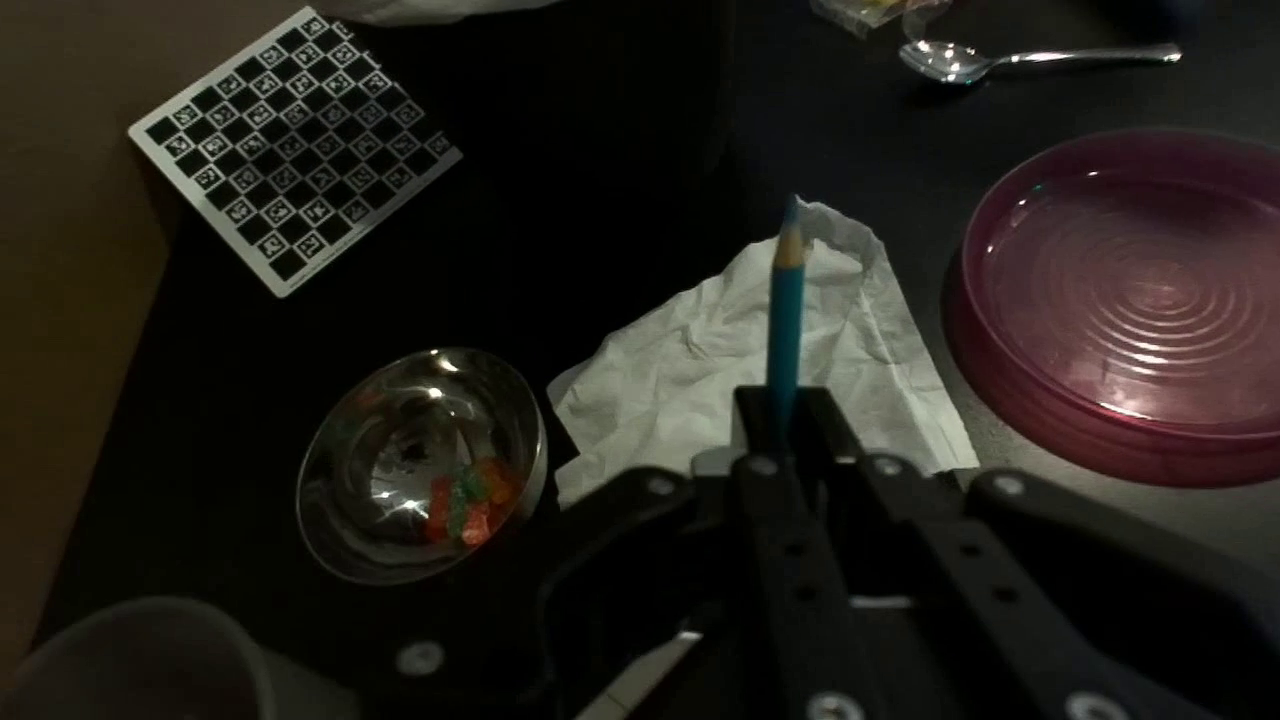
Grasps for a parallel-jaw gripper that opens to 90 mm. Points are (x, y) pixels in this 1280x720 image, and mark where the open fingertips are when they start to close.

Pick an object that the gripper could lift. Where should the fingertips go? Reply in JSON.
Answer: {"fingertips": [[913, 109], [950, 29]]}

